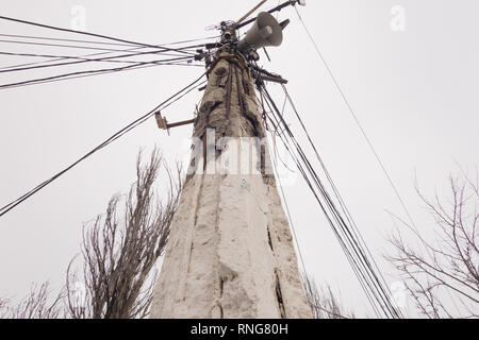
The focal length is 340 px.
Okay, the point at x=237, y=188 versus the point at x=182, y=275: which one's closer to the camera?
Of the point at x=237, y=188 and the point at x=182, y=275, the camera is closer to the point at x=182, y=275.

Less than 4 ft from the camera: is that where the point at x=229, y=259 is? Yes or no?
No.

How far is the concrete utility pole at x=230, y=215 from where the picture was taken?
The camera sees the concrete utility pole at x=230, y=215 at a depth of 10.5 ft.

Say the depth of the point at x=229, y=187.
The depth of the point at x=229, y=187 is 11.4 ft.

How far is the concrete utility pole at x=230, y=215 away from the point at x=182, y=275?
The Euclidean distance from the concrete utility pole at x=230, y=215 to the point at x=182, y=275 measures 2.3 ft.

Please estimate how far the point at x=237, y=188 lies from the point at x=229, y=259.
Taking depth into account, the point at x=237, y=188 and the point at x=229, y=259 are 2.7 ft apart.

